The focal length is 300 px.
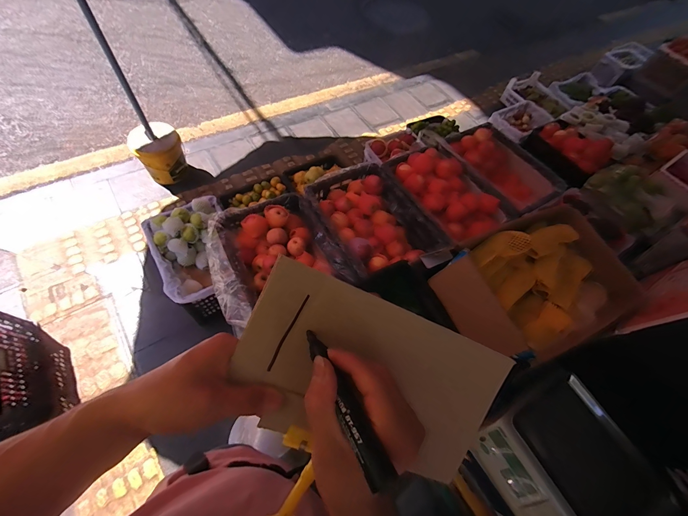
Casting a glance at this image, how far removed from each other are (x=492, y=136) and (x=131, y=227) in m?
1.969

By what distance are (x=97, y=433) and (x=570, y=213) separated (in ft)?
3.719

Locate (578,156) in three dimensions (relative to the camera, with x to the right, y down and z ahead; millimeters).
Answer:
(1595, -690, 2041)

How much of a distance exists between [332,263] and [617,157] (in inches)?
93.49

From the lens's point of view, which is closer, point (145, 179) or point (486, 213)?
point (486, 213)

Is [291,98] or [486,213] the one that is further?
[291,98]

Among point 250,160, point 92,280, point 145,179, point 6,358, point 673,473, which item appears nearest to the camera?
point 673,473

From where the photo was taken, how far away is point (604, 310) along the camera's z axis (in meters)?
0.832

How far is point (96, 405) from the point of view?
0.756 ft

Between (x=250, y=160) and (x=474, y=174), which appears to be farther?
(x=250, y=160)

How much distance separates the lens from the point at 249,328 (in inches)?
9.76

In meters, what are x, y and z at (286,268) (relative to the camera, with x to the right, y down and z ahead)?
(-0.048, 0.009, 0.249)

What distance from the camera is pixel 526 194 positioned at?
137.9cm

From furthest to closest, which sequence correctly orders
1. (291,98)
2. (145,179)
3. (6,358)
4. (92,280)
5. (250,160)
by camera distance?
(291,98) > (250,160) > (145,179) > (92,280) > (6,358)

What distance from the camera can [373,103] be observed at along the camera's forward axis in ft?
8.012

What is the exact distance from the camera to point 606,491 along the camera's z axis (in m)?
0.749

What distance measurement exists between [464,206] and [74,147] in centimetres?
258.0

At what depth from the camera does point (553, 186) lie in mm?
1345

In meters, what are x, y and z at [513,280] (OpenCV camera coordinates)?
(0.465, 0.062, 0.822)

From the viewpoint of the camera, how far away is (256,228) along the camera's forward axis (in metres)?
1.071

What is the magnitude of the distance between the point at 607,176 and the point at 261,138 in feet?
7.472

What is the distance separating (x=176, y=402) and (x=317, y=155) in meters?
2.010

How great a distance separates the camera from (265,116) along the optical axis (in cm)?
241.0
